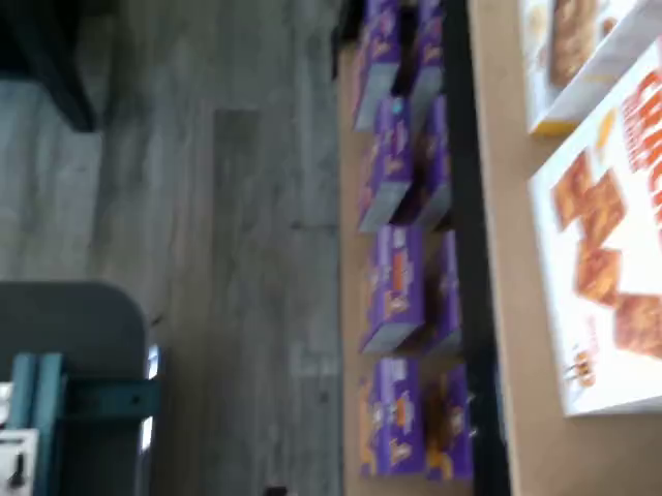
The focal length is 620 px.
(1) What is the depth value of pixel x=76, y=477 (cm)? Number only.
Solution: 65.2
(2) Depth of pixel x=482, y=33 from the viewer (cm)? Number only.
Solution: 41.6
(3) Need depth of pixel x=598, y=182 from the camera. Answer in cm. Number only.
Solution: 30.4
(4) Tell me if pixel x=481, y=228 is farther away than pixel x=243, y=231.
Solution: No.
(5) How far from pixel x=598, y=182 is pixel x=481, y=228 (cm)? Number only.
Solution: 10.5
(6) What is the depth value of pixel x=309, y=113 (cm)? Number only.
Solution: 123.3
